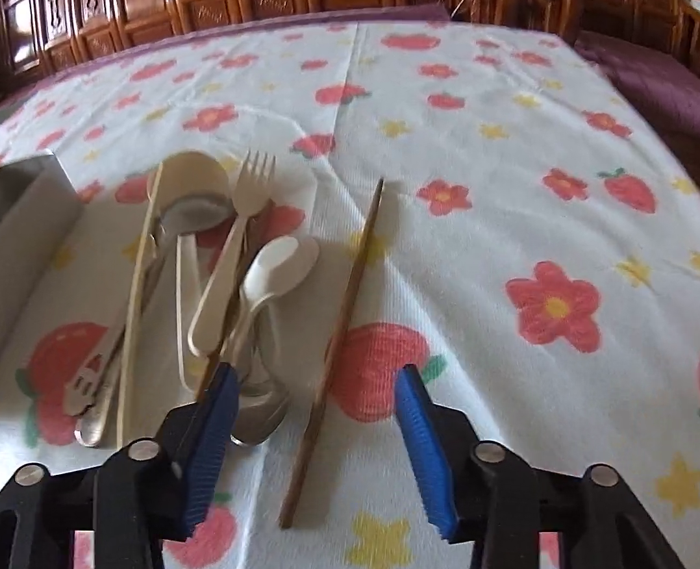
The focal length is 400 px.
From the viewpoint of this photo, the point at 395,350 is 18 centimetres away.
The point at 323,479 and the point at 163,395 are 9 centimetres apart.
The segment joining the point at 563,164 and the point at 243,402 has a length of 27 centimetres.
The distance from the camera to the point at 323,479 comes out to 15 centimetres.
The distance from the camera to the point at 563,164 comes out to 27 centimetres.
The z-distance from the camera to the point at 243,402 is 15 centimetres.
How much farther the point at 210,128 is than the point at 180,290 from the camera: 15 centimetres.
As far as I can tell, the point at 163,395 is 17 centimetres from the camera.
